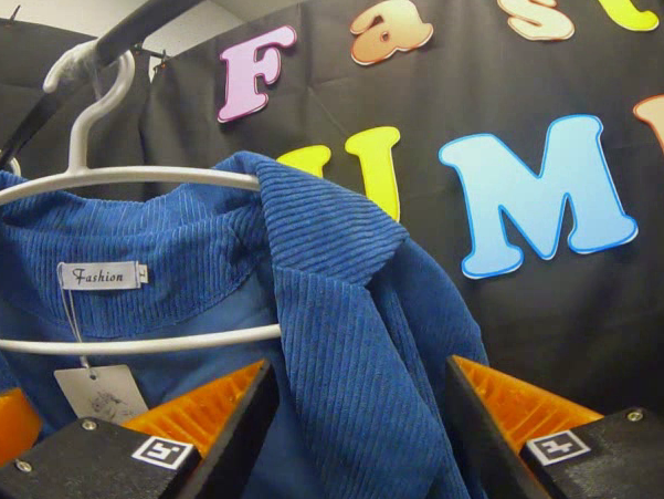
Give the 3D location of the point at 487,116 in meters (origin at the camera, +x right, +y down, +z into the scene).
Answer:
(0.321, -0.303, 0.633)

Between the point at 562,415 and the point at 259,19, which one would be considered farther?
the point at 259,19

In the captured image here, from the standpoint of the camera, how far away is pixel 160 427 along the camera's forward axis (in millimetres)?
91

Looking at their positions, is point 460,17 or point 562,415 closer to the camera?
point 562,415

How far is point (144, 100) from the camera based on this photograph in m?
1.099

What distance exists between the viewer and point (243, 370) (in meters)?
0.146

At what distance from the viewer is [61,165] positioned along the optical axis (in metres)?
0.797

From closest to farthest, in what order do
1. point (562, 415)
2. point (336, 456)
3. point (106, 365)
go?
point (562, 415)
point (336, 456)
point (106, 365)

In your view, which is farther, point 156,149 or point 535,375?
point 156,149

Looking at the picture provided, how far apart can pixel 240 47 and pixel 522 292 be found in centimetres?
110.7

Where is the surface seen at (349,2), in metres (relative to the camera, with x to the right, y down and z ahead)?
(0.037, -0.806, 0.802)

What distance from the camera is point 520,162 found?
1.964 ft

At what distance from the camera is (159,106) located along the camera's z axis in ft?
3.520

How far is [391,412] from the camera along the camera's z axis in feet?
0.439

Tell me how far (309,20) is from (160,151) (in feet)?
2.166

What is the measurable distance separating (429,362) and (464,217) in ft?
1.784

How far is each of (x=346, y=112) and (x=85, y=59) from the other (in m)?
0.715

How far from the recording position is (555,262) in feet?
1.839

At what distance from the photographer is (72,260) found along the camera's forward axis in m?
0.156

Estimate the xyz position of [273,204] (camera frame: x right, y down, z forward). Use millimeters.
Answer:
(-24, -21, 145)

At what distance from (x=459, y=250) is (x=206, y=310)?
561 millimetres

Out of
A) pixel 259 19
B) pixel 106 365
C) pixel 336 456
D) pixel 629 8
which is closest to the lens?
pixel 336 456
